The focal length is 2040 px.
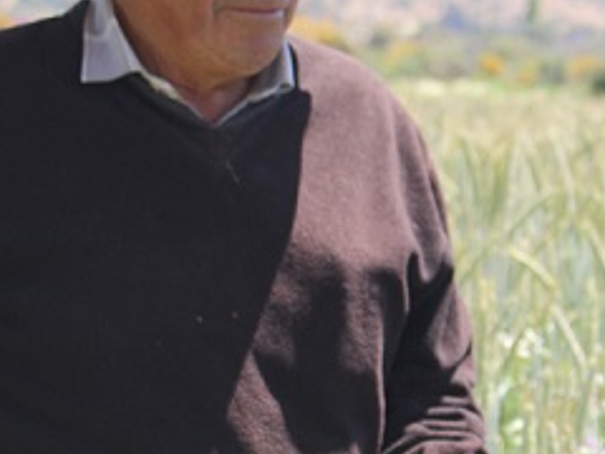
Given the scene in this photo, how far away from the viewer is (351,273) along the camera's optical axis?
7.13 feet

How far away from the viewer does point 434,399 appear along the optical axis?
2.32m

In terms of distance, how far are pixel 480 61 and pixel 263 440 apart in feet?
141

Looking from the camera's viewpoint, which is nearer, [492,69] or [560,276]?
[560,276]

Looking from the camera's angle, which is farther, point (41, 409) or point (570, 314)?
point (570, 314)

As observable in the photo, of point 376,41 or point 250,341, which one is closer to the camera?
point 250,341

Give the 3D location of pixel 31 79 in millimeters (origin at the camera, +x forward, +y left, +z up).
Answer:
(2171, 283, 154)

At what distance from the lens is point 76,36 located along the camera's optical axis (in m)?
2.21

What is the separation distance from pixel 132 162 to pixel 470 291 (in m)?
1.77

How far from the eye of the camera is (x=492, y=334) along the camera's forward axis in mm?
3422

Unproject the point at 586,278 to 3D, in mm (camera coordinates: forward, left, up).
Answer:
(4262, -595, -108)

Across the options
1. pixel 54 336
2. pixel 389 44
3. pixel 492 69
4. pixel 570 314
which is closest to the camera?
pixel 54 336

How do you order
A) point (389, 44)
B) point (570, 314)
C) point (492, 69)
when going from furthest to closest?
1. point (389, 44)
2. point (492, 69)
3. point (570, 314)

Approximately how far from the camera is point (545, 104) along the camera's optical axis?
50.6 feet

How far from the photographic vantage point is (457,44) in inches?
1948

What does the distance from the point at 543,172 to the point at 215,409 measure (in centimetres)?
397

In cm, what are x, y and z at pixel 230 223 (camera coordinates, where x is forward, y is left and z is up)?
(213, 7, 0)

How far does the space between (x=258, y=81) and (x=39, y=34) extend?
0.24 m

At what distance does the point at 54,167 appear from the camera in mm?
2128

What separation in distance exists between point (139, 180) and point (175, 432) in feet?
0.86

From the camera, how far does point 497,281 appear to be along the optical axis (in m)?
4.15

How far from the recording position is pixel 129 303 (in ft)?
6.86

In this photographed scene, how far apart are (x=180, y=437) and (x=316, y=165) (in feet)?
1.11
